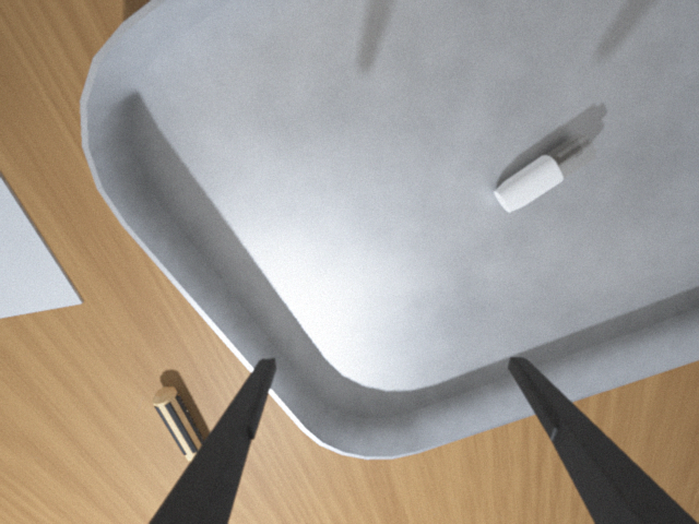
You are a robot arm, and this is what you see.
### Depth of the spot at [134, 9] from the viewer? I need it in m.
0.127 m

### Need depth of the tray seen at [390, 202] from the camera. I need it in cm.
15.7 cm

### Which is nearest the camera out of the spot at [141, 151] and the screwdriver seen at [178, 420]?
the spot at [141, 151]

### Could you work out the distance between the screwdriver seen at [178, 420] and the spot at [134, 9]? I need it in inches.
8.6 in

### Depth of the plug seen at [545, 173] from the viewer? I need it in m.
0.140 m

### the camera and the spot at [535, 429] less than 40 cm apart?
yes

